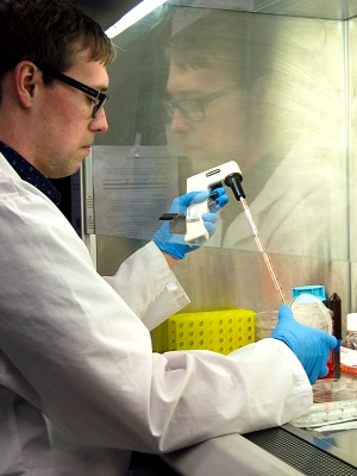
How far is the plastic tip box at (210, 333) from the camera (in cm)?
186.4
